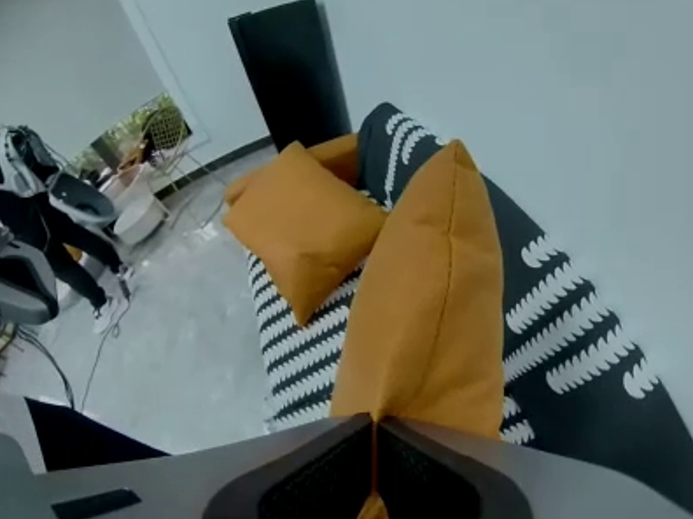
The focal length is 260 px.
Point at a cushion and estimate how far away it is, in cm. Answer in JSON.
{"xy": [310, 228], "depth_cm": 64.9}
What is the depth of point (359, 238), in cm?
65.0
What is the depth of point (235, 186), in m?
0.879
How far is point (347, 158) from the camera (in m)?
0.913
